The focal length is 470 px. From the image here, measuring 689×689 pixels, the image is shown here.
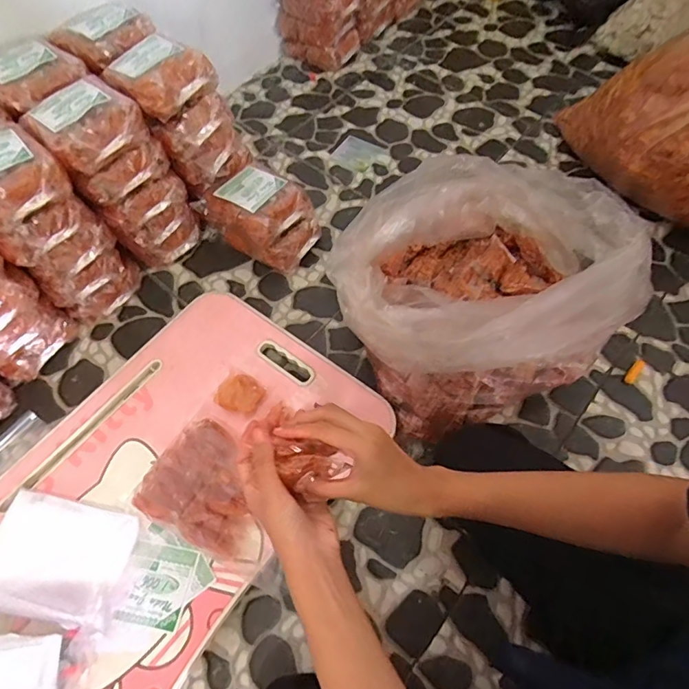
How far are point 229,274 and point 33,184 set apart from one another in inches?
12.55

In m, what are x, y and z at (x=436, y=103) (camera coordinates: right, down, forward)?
(0.200, -0.525, 1.016)

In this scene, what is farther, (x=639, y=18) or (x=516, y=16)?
(x=516, y=16)

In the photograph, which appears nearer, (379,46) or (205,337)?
(205,337)

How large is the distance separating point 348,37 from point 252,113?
28.7 cm

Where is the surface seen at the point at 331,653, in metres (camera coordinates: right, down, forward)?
(-0.009, 0.214, 0.323)

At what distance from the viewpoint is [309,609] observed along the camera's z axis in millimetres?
336

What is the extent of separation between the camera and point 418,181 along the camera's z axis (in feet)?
2.150

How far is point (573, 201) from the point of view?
2.136 ft

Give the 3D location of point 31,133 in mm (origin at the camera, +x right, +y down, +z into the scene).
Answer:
(-423, -285, 629)

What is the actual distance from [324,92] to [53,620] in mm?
1049

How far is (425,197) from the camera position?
2.002 feet

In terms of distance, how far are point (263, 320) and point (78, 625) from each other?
0.443 meters

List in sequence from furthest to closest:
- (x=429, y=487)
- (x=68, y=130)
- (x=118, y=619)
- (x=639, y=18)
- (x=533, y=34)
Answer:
1. (x=533, y=34)
2. (x=639, y=18)
3. (x=68, y=130)
4. (x=118, y=619)
5. (x=429, y=487)

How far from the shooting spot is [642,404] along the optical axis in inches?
26.33

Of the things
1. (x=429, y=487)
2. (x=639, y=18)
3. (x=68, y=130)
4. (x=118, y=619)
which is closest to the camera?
(x=429, y=487)

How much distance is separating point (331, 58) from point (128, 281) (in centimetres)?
68.6

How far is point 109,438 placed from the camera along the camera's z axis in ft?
2.137

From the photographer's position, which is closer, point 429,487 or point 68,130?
point 429,487

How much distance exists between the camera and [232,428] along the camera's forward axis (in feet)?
2.129

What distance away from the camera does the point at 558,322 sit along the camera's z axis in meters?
0.562

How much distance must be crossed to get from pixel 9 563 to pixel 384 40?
1.239 m

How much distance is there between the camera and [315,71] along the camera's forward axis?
42.86 inches
